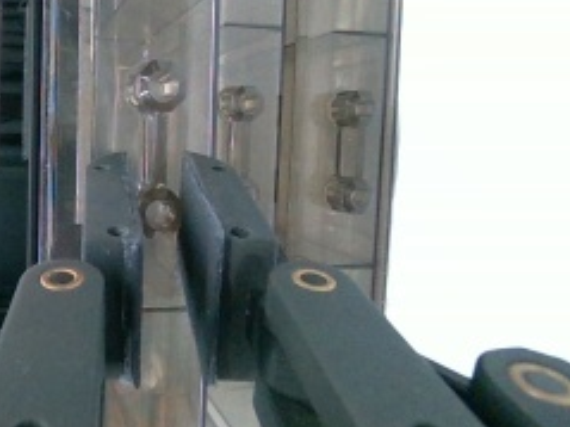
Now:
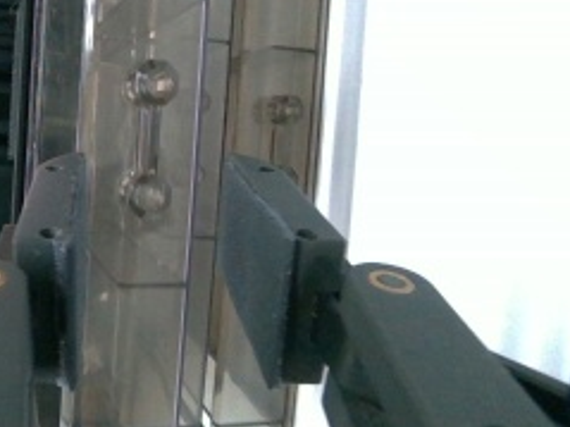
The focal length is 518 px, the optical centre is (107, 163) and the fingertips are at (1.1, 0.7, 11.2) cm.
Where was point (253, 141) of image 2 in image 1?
[316, 148]
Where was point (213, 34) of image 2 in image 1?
[258, 21]
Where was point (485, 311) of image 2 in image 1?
out of view
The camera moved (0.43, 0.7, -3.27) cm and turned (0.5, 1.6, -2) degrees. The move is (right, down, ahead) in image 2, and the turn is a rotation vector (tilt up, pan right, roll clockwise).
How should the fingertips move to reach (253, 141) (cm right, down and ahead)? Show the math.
Same point in image 1: (316, 148)
Lens distortion: small
Without the rotation = (316, 148) rotated by (-0.5, -1.6, 2) degrees = (300, 160)
Parallax in x = 300 - 253 = 47 px
Pixels from centre = 300 - 107 = 193 px
Depth = (focal length * move right - pixels from centre * move ahead) / parallax = (518 * 0.43 - 193 * (-3.27)) / 47 = (222.74 - (-631.11)) / 47 = 853.85 / 47 = 18.2 cm
Right of the camera = (x - centre x) * depth / focal length = (253 - 107) * 18.2 / 518 = 5.1 cm
Down from the camera = (y - centre y) * depth / focal length = (141 - 163) * 18.2 / 518 = -0.8 cm
Offset = (right, down, depth) - fingertips = (5.1, -0.8, 18.2) - (1.1, 0.7, 11.2) = (4.0, -1.5, 7.0) cm
Would the fingertips close on that exact spot? no
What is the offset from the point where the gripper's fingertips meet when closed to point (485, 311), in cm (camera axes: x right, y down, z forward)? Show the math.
Same point in image 1: out of view, so can't triangulate
Depth ≈ 12.8 cm
Right of the camera ≈ 9.5 cm
Down from the camera ≈ 3.7 cm
Offset = (right, down, depth) - fingertips = (9.5, 3.7, 12.8) - (1.1, 0.7, 11.2) = (8.4, 3.0, 1.6) cm
Would the fingertips close on that exact spot? no
